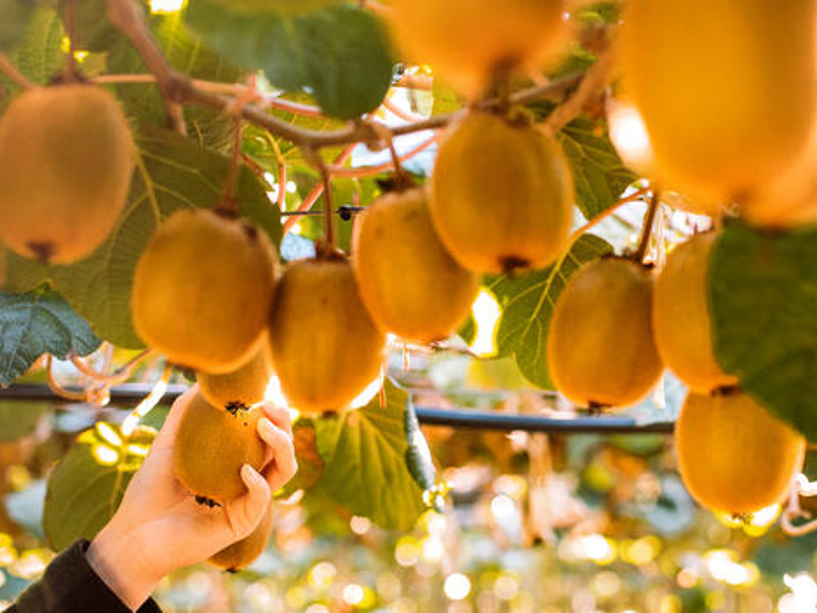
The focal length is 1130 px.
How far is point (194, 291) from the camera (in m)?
0.425
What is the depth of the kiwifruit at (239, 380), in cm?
54.0
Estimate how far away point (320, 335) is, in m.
0.446
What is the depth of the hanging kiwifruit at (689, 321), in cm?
42.7
